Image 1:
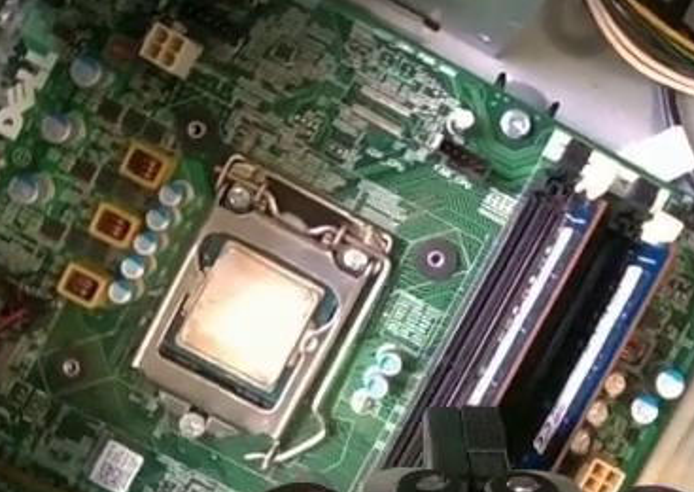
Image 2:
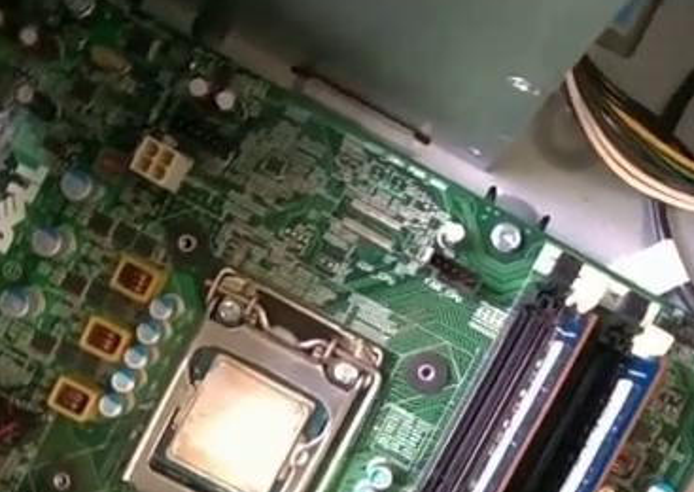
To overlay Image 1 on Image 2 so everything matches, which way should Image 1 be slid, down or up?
down
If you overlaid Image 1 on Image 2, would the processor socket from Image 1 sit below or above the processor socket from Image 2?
above
